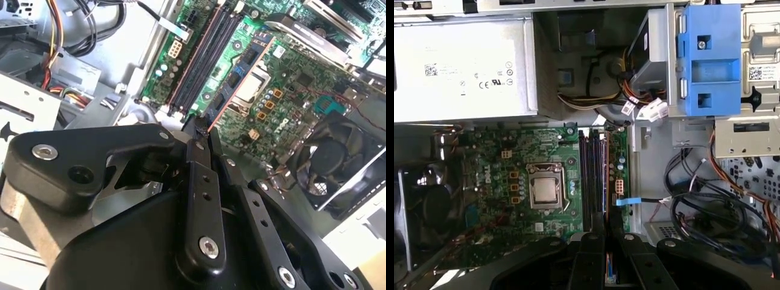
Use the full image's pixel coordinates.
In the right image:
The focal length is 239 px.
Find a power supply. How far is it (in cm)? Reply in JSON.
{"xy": [460, 67], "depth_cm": 19.2}
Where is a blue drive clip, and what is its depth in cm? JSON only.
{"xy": [707, 61], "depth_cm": 18.1}
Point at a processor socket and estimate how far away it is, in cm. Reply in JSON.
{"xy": [542, 191], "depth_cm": 34.0}
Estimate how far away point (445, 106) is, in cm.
19.5
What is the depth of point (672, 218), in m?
0.30
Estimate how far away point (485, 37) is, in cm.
19.0
